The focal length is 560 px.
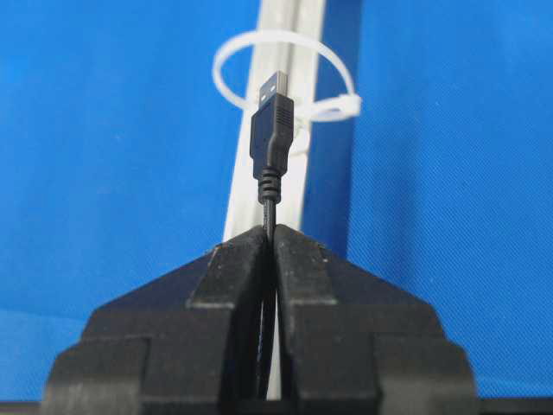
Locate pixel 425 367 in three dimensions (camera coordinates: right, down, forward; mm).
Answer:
(21, 21, 78)

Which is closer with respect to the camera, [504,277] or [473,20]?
[504,277]

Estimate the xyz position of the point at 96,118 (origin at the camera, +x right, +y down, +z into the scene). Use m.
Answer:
(-0.086, -0.047, 0.274)

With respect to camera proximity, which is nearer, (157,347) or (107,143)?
(157,347)

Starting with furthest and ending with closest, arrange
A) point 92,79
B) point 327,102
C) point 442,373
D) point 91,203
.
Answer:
point 92,79 → point 91,203 → point 327,102 → point 442,373

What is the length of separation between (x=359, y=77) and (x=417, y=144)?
4.8 centimetres

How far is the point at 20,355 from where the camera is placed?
0.735 feet

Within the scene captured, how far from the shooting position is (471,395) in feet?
0.25

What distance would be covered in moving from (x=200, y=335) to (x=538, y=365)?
19.3 cm

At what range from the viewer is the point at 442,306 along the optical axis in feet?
0.79

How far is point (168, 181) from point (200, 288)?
16.2cm

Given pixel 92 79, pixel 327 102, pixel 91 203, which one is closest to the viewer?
pixel 327 102

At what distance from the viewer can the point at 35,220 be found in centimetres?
25.0

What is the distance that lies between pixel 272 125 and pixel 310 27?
137 mm

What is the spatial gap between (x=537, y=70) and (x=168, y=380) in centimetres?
28.4

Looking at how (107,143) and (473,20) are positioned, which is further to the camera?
(473,20)

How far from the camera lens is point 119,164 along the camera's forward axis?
0.26 metres

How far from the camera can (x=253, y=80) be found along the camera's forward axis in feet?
0.81

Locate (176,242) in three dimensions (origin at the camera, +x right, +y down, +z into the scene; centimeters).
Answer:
(-4.2, 1.2, 24.7)

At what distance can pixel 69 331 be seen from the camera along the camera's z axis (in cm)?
22.9

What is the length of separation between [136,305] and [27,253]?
0.17 m

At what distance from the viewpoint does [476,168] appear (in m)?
0.27

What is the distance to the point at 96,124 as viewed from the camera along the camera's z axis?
10.73 inches
